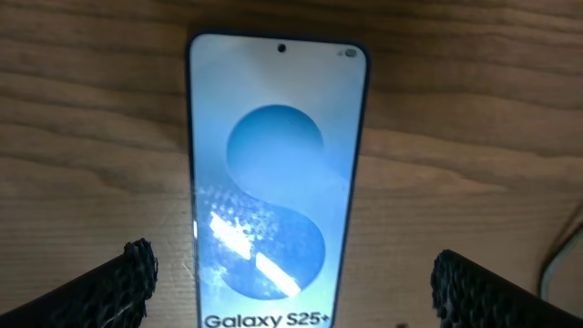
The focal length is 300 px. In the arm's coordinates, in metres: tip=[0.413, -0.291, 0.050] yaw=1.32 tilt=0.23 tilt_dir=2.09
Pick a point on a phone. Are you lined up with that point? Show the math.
Phone: at (276, 87)
Going straight down, the gripper lands at: (275, 207)
Gap right in the image ≈ 0.000 m
Gap up in the image ≈ 0.055 m
Image right, in the arm's axes = (cos(yaw), sin(yaw)) = (cos(1.32), sin(1.32)) = (0.248, 0.969)
Image up, in the arm's axes = (-sin(yaw), cos(yaw)) = (-0.969, 0.248)
Move = gap right × image right + gap up × image up = 0.000 × (0.248, 0.969) + 0.055 × (-0.969, 0.248) = (-0.053, 0.014) m
Target = tip + move = (0.413, -0.291) + (-0.053, 0.014) = (0.360, -0.277) m
Length of the move = √((-0.053)² + 0.014²) = 0.055 m
Lined up (within 0.02 m)? 0.055 ≥ 0.02, so no
